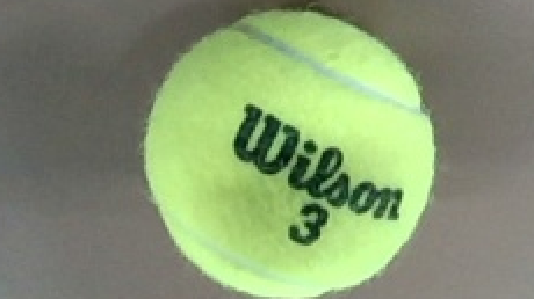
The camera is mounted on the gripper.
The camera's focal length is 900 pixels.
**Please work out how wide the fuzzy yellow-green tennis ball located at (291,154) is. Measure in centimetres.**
I'd estimate 6.6 centimetres.

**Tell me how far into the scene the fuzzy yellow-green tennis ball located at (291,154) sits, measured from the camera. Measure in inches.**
About 7.5 inches from the camera.

